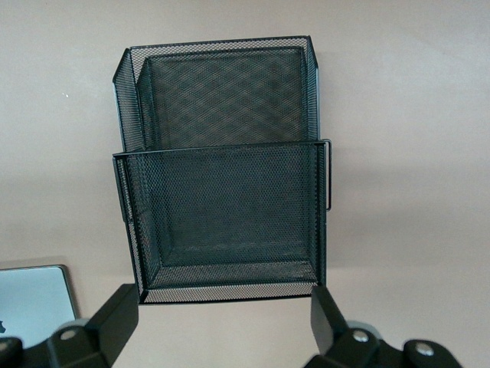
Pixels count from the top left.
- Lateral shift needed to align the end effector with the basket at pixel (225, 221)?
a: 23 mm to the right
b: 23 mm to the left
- b
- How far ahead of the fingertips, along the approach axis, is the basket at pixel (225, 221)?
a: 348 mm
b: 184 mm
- a
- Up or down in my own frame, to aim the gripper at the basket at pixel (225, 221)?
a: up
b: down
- b
